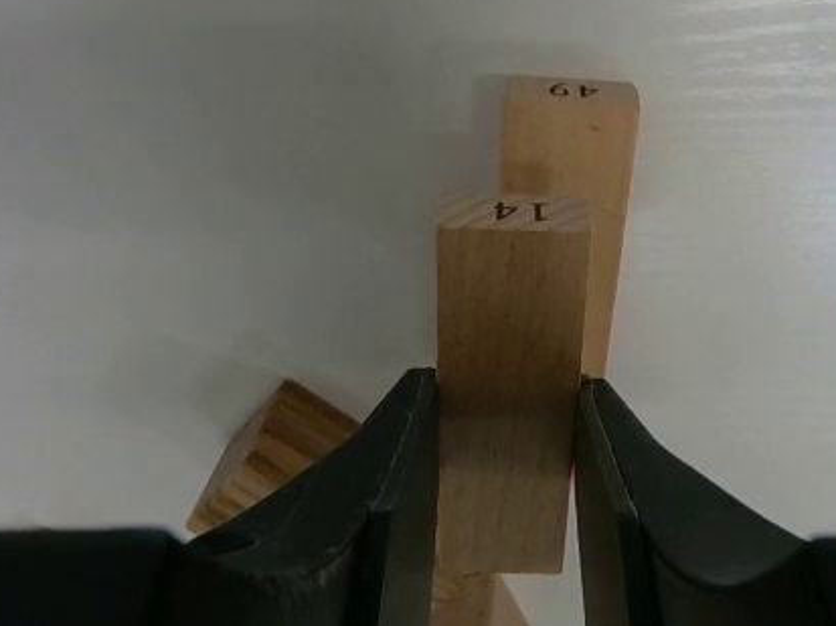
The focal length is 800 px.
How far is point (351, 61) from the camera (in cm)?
15.1
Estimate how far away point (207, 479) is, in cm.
21.3
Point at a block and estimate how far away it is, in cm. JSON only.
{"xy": [511, 252], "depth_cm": 12.0}
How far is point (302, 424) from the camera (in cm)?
18.6
